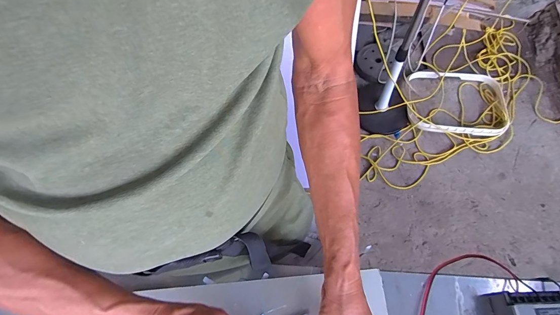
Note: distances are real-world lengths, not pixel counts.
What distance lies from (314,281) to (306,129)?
214 mm

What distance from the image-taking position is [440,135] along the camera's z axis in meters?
1.361

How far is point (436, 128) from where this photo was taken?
131.8 centimetres

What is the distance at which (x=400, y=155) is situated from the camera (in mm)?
1335

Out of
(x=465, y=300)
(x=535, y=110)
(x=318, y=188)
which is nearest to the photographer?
(x=318, y=188)

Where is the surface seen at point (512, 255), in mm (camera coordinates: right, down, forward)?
(879, 369, 1119)

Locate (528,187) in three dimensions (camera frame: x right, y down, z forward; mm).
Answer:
(1045, 125, 1245)

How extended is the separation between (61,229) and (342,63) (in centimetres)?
29.2

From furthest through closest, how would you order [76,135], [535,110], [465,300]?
[535,110], [465,300], [76,135]

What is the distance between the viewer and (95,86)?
7.85 inches

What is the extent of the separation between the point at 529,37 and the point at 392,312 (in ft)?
5.839

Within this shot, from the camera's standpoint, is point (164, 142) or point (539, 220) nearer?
point (164, 142)

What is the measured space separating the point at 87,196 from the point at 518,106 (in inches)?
68.94

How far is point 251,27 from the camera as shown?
201 millimetres

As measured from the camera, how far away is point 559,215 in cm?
118.4

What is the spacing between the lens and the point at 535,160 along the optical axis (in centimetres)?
129.4

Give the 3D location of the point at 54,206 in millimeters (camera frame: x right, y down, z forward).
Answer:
(-163, 36, 237)

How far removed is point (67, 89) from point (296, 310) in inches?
14.09

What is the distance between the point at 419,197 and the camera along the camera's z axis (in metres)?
1.249

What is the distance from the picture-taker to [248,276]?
442 millimetres

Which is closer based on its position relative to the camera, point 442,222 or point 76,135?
point 76,135

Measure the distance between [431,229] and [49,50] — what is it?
1281 mm

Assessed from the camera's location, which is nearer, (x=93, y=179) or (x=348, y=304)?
(x=93, y=179)
